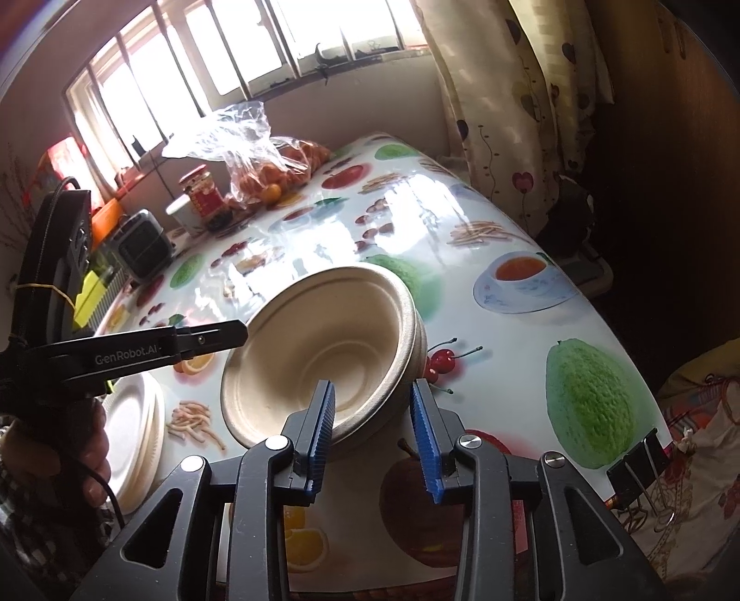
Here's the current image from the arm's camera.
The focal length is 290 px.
what depth is the small black appliance at (141, 250) at
1. 29 centimeters 2. 44 centimeters 3. 12 centimeters 4. 19 centimeters
2
From this vantage point, how far off is the surface at (404, 357)?
1. 12 centimeters 2. 7 centimeters
1
What is the depth value of the surface at (475, 273)?
1. 48 centimeters 2. 23 centimeters
2
What is the distance between the small black appliance at (141, 250) and the surface at (475, 273), measured point to point?
1. 60 centimeters 2. 29 centimeters 3. 255 centimeters 4. 124 centimeters
1
Under 21 centimeters from the camera, the surface at (452, 185)?
1. Yes 2. No
2
What margin of depth does the surface at (559, 116) have over the surface at (524, 401)?
1. 65 centimeters 2. 116 centimeters 3. 36 centimeters 4. 207 centimeters
3
